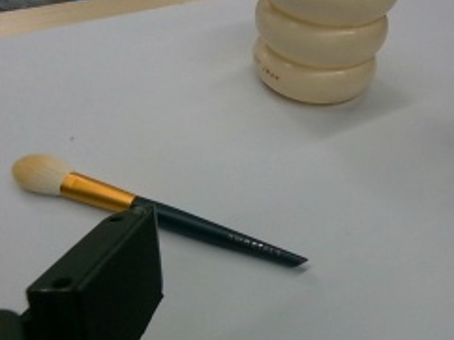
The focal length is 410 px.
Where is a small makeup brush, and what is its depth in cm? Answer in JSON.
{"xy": [45, 175], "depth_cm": 23.8}
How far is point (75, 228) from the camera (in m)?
0.229
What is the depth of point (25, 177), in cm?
23.8
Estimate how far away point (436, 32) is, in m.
0.447
